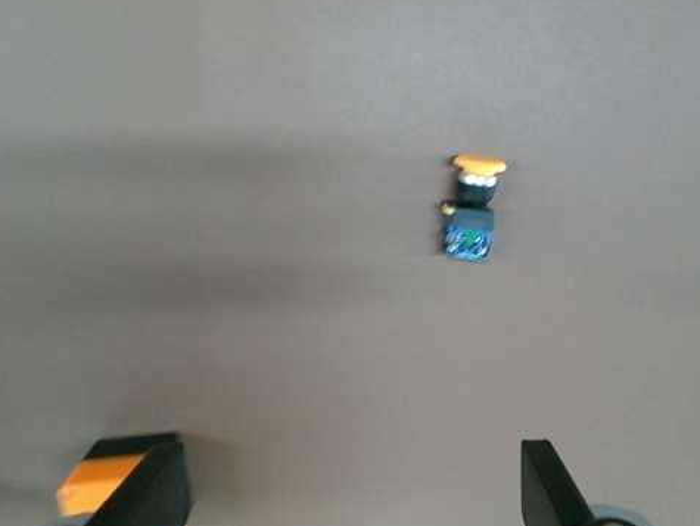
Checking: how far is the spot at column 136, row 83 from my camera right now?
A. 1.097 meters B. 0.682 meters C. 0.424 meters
C. 0.424 meters
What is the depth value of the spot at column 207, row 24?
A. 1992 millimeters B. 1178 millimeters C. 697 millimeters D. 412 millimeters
D. 412 millimeters
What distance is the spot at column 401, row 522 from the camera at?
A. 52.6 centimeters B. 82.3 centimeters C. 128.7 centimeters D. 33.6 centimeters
A. 52.6 centimeters
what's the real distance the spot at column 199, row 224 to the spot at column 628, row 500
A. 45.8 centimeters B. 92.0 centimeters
A. 45.8 centimeters
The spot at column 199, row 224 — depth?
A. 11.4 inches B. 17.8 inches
B. 17.8 inches
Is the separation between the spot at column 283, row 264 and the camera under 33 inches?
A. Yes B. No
A. Yes
